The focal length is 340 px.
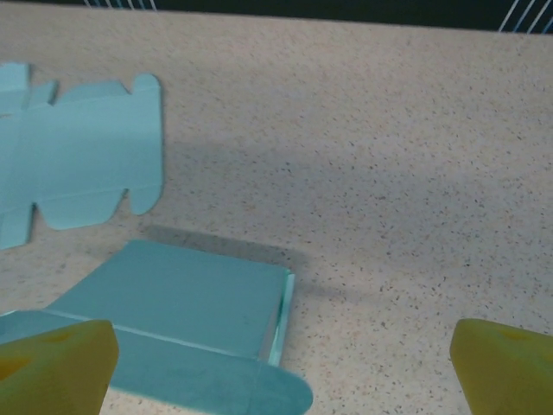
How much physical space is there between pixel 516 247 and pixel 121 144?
44.0 centimetres

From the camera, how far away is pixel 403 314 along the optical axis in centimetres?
30.4

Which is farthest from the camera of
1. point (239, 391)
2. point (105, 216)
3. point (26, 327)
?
point (105, 216)

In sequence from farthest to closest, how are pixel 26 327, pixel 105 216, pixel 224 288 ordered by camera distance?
pixel 105 216, pixel 224 288, pixel 26 327

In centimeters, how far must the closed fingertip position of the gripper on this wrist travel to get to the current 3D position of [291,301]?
22.1

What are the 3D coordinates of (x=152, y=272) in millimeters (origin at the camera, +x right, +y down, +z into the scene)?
(-97, 48, 262)

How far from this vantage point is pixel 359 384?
11.04 inches

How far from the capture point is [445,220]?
34.2 cm

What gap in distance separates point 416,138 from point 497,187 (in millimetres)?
98

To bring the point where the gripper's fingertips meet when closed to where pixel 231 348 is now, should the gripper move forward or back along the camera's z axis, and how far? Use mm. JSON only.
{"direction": "forward", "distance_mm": 105}

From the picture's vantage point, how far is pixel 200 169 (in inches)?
15.04

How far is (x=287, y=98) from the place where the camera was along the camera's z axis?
42.4 centimetres

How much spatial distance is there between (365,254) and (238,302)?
0.147 meters

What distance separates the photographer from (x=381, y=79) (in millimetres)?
431

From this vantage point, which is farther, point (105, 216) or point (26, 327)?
point (105, 216)

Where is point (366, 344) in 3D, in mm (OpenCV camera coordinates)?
(78, 117, 294)

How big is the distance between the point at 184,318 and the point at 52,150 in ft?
1.028

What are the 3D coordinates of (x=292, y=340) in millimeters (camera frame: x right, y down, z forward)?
(13, 114, 298)

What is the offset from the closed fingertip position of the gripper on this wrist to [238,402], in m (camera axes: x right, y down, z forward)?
(-0.021, 0.060, 0.073)

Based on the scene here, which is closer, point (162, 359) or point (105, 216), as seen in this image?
point (162, 359)

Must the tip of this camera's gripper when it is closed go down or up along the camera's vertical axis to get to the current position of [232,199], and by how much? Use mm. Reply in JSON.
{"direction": "up", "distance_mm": 47}

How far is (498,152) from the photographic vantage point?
0.375 metres

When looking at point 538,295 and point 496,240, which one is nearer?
point 538,295

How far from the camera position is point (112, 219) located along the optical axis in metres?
0.359

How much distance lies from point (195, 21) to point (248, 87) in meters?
0.163

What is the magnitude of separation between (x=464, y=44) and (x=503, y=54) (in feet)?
0.164

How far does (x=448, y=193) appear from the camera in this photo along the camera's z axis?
0.356m
